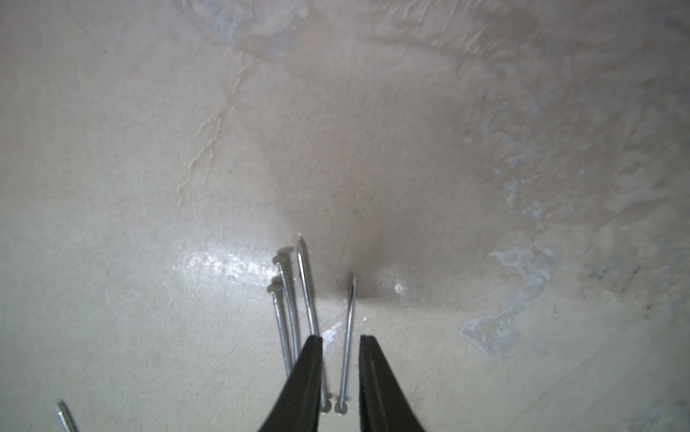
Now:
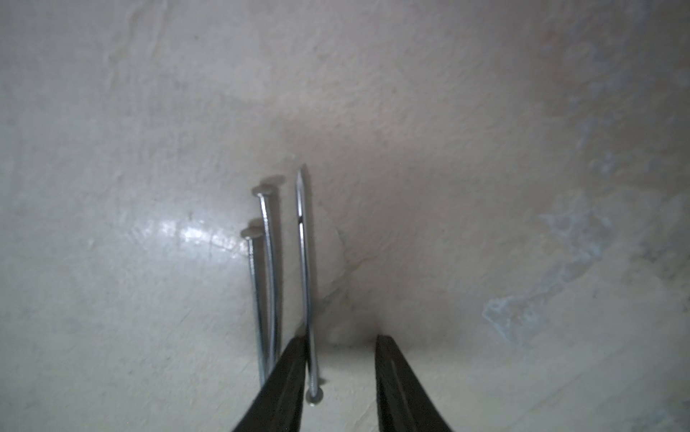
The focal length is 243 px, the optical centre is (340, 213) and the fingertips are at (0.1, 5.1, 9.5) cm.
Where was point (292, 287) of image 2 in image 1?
[306, 322]
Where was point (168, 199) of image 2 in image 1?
[218, 270]
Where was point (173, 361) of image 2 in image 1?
[226, 384]
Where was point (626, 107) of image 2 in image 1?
[541, 169]
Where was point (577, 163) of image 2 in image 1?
[511, 212]
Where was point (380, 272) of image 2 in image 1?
[371, 307]
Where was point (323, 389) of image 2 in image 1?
[347, 404]
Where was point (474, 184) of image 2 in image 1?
[432, 236]
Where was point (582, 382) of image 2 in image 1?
[565, 386]
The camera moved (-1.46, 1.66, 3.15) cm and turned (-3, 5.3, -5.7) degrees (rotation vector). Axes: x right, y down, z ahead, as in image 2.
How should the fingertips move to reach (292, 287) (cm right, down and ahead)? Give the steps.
Same point in image 1: (306, 322)
Lens distortion: small
With the camera's turn undone = (306, 322) rotated by (3, -5.3, 5.7) degrees = (274, 304)
Shift in x = 274 - 292 = -18 px
Pixels from centre = 274 - 340 = -66 px
Depth = (focal length * move right - pixels from centre * move ahead) / shift = (243 * (-1.46) - (-66) * 3.15) / (-18) = (-354.78 - (-207.9)) / (-18) = -146.88 / (-18) = 8.2 cm
Right of the camera ~ -1.6 cm
Down from the camera ~ 2.3 cm
Offset = (right, down, depth) - fingertips = (-1.6, 2.3, 8.2) - (0.1, 5.1, 9.5) = (-1.7, -2.8, -1.3) cm
Is that point where the fingertips would close? no
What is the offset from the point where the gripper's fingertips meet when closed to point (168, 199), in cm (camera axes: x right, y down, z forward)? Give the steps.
Same point in image 1: (218, 270)
Lens distortion: small, but non-square pixels can throw off triangulation
Depth ~ 7.7 cm
Right of the camera = (x - centre x) * depth / focal length = (168 - 340) * 7.7 / 243 = -5.5 cm
Down from the camera = (y - centre y) * depth / focal length = (199 - 213) * 7.7 / 243 = -0.4 cm
Offset = (right, down, depth) - fingertips = (-5.5, -0.4, 7.7) - (0.1, 5.1, 9.5) = (-5.6, -5.5, -1.8) cm
Is that point where the fingertips would close? no
